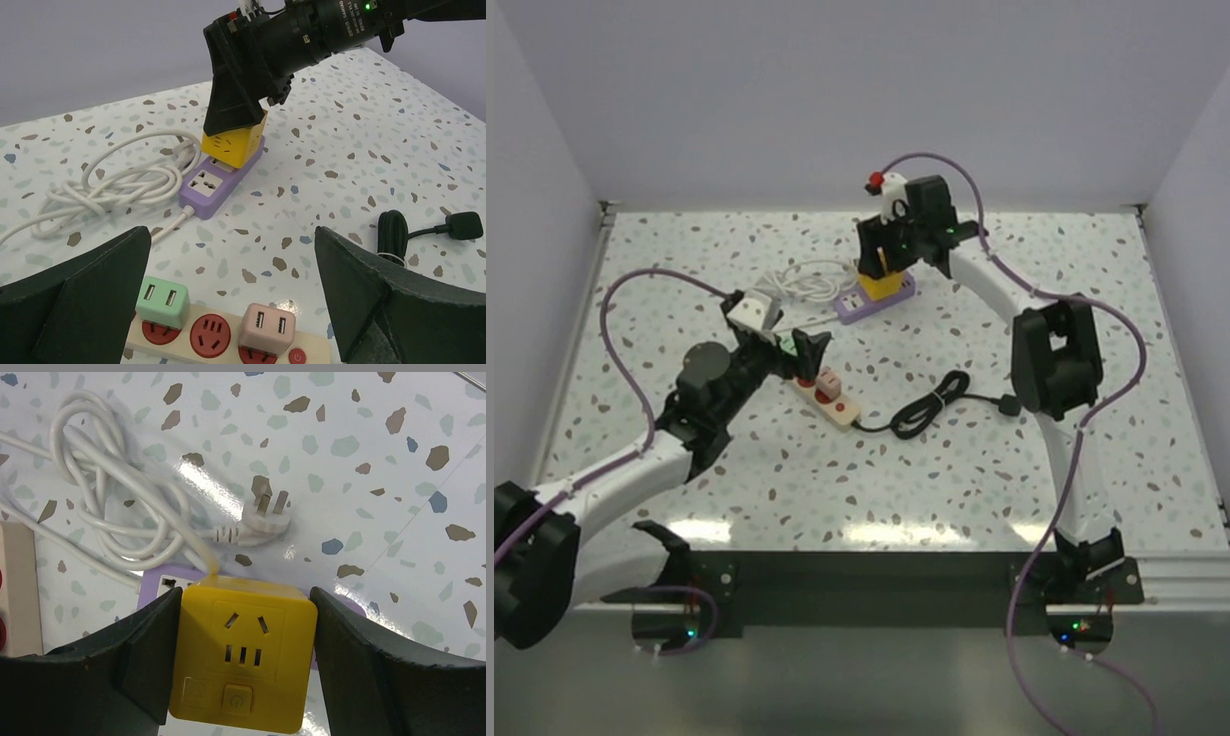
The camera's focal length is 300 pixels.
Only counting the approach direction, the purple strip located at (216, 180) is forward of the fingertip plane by 17.6 cm.
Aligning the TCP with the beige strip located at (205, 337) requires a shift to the left.
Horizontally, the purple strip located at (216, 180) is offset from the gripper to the left.
